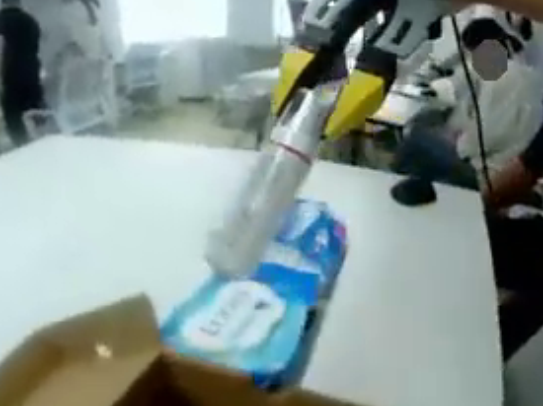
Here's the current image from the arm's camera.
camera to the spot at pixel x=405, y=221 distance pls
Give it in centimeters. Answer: That's 63.8 cm.
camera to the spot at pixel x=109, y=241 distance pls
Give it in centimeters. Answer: That's 55.8 cm.
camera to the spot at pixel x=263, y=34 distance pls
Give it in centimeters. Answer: That's 473.4 cm.
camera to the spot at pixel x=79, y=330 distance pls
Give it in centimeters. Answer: That's 30.1 cm.
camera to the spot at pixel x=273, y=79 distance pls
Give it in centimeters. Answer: That's 238.1 cm.
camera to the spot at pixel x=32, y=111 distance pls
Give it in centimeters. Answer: That's 255.2 cm.
